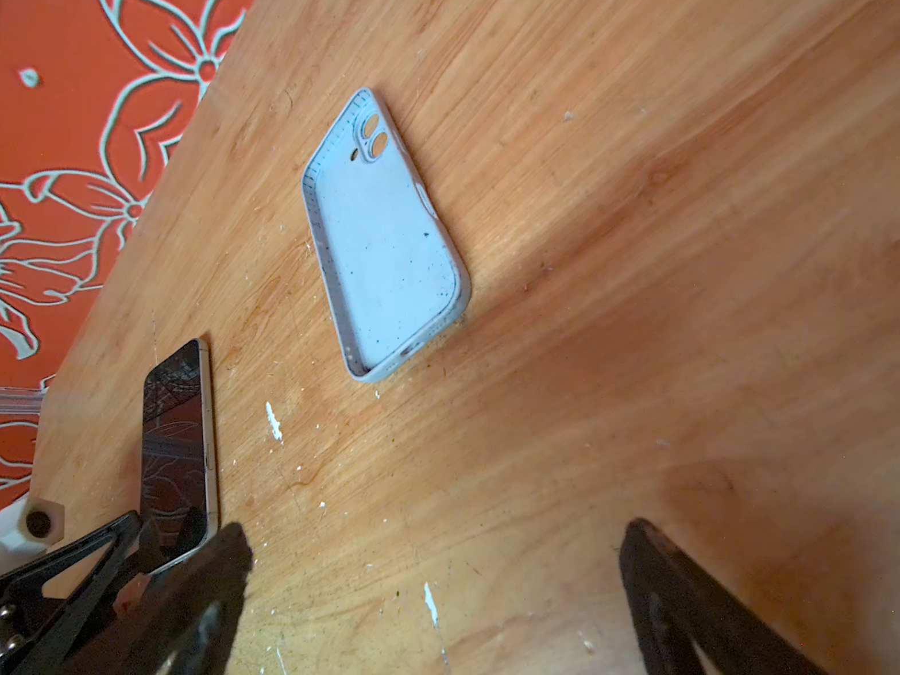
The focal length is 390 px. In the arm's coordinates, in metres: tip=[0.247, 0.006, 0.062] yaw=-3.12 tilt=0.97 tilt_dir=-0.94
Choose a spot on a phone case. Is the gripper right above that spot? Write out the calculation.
Phone case: at (390, 262)
Spot straight below the gripper: (525, 510)
Error right in the picture ≈ -0.064 m
Error up in the picture ≈ 0.101 m
Picture right, in the arm's axes = (cos(yaw), sin(yaw)) = (cos(-3.12), sin(-3.12)) = (-1.000, -0.022)
Picture up, in the arm's axes = (-sin(yaw), cos(yaw)) = (0.022, -1.000)
Move = error right × picture right + error up × picture up = -0.064 × (-1.000, -0.022) + 0.101 × (0.022, -1.000) = (0.066, -0.100) m
Goal = tip + move = (0.247, 0.006) + (0.066, -0.100) = (0.313, -0.094) m
Length of the move = √(0.066² + (-0.100)²) = 0.120 m
Lined up (within 0.02 m)? 0.120 ≥ 0.02, so no
